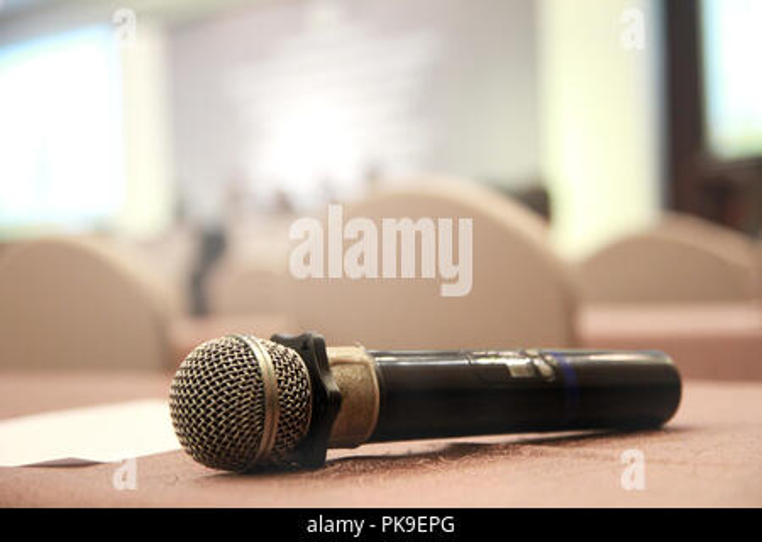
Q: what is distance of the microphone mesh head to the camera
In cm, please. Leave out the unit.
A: 56.8
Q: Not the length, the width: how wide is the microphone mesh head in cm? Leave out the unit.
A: 5.3
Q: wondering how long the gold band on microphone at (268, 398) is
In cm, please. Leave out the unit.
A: 4.7
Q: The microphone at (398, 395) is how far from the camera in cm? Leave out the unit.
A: 59.9
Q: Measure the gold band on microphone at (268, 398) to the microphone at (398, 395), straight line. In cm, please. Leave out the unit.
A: 6.3
